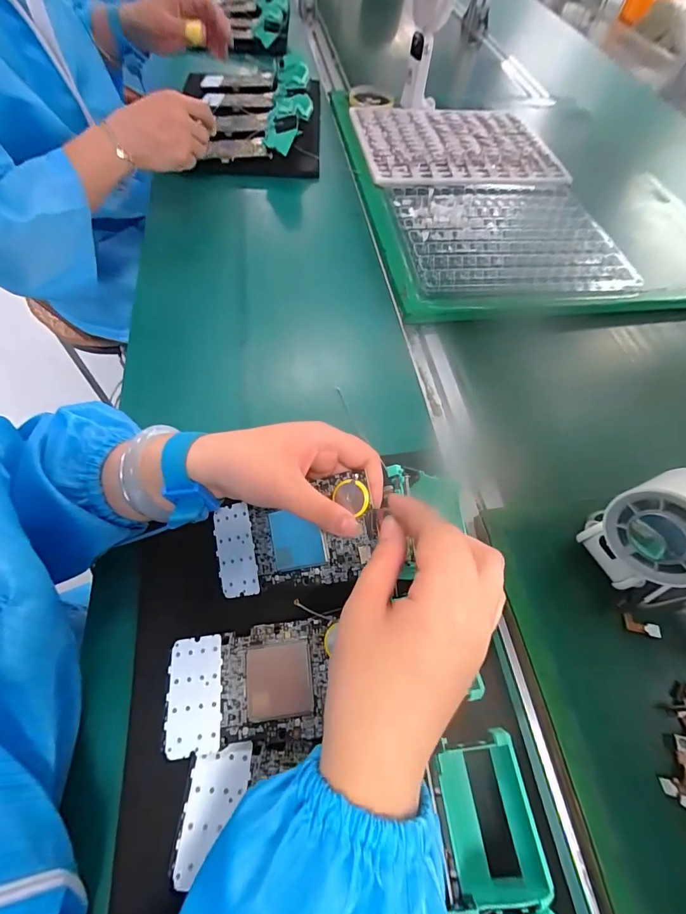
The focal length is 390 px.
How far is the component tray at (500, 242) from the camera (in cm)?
52.0
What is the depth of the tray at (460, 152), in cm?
65.6
